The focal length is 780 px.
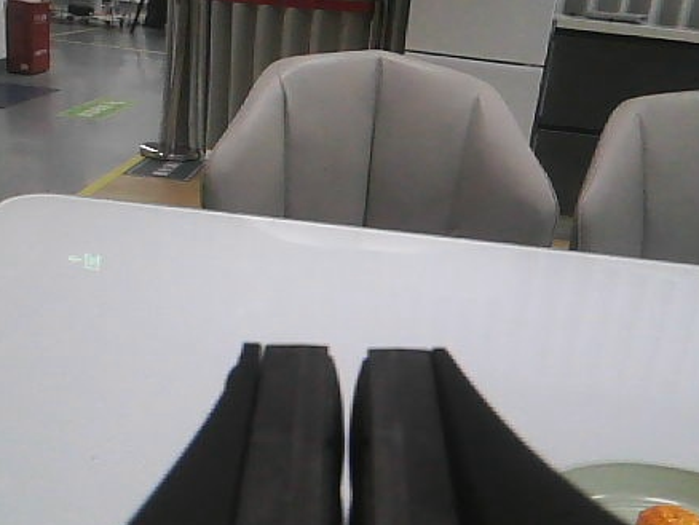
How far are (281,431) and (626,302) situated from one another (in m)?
0.72

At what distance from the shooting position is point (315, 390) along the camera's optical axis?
0.329ft

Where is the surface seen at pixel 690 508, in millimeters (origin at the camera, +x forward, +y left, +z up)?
(439, -186, -134)

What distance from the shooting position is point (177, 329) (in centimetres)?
60.4

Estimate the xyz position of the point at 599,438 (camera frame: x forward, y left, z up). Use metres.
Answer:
(0.521, -0.163, -0.114)

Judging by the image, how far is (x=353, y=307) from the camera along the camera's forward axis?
0.68m

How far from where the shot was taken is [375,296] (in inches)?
27.82

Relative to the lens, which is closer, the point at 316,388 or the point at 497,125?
the point at 316,388

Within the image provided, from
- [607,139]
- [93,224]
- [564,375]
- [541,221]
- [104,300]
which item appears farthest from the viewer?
[607,139]

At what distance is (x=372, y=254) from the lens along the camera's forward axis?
31.84 inches

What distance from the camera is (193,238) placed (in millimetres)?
793

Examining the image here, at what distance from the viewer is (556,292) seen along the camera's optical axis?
0.76 m

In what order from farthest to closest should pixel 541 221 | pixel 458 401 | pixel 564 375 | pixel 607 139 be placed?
pixel 607 139 → pixel 541 221 → pixel 564 375 → pixel 458 401

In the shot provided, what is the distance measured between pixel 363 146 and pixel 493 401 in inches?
26.34

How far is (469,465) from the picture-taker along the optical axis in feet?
0.28

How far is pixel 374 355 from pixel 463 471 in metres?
0.03

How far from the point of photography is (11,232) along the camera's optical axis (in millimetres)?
756

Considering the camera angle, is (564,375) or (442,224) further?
(442,224)

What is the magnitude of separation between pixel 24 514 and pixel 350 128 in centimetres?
83.2

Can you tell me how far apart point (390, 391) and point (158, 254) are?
670 millimetres

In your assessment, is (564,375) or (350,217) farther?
(350,217)

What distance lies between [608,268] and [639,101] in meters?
0.46

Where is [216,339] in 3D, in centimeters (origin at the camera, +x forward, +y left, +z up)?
(59.6, 10.1, -5.8)
